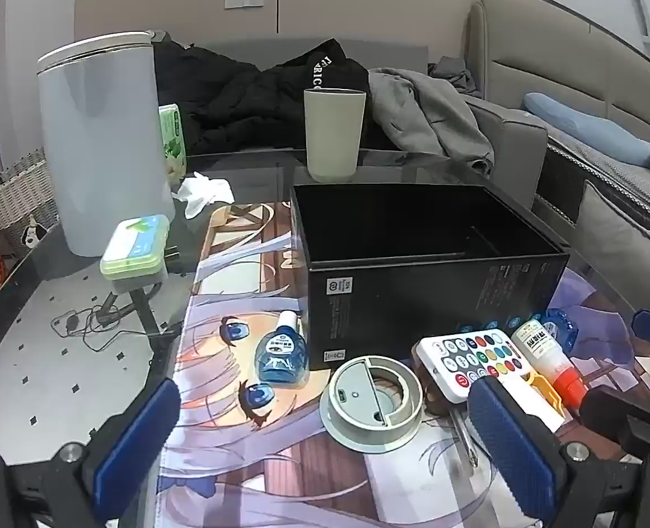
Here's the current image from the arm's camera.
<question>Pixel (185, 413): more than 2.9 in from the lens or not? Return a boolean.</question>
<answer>True</answer>
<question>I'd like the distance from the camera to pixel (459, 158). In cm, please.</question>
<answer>88.2 cm</answer>
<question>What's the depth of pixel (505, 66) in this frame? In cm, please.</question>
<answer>120.6 cm</answer>
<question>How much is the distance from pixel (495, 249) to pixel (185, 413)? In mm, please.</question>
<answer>268 mm</answer>
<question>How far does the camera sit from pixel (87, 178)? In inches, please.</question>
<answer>10.8 in</answer>
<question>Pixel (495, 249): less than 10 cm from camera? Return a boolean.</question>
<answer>False</answer>
